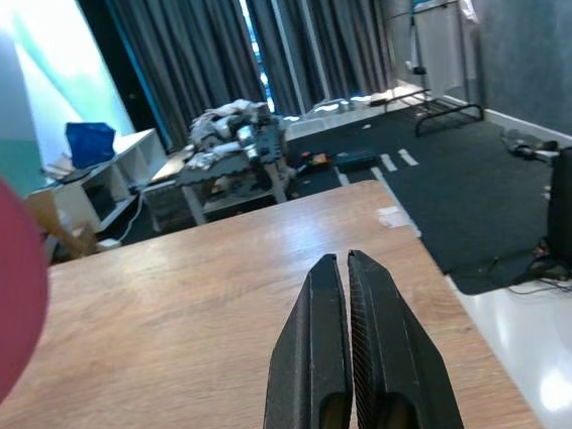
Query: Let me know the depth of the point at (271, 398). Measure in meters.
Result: 0.071m.
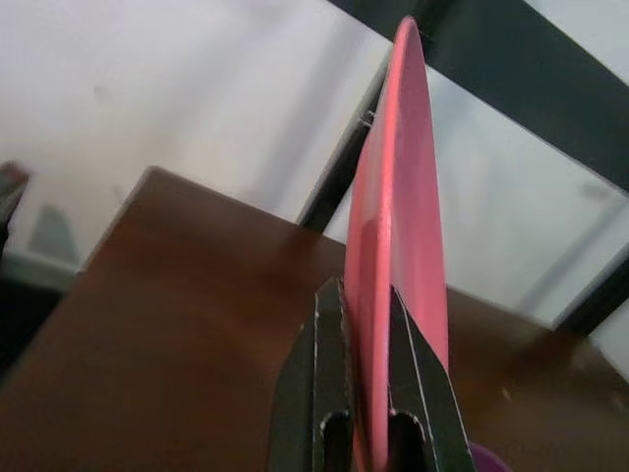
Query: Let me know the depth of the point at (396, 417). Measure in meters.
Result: 0.067m.
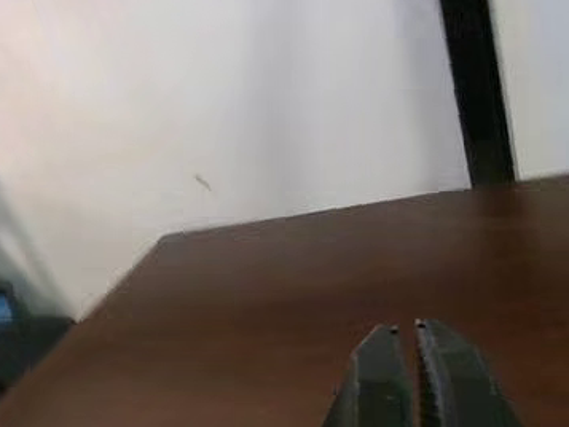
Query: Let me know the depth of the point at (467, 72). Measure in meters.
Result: 0.682m.
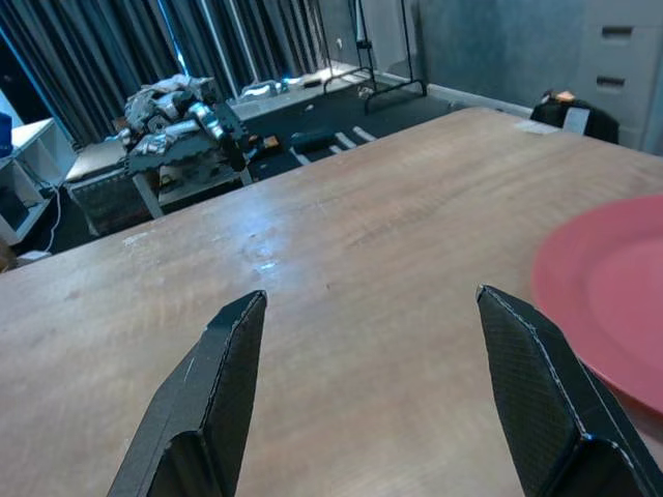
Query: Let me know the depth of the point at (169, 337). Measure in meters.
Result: 0.327m.
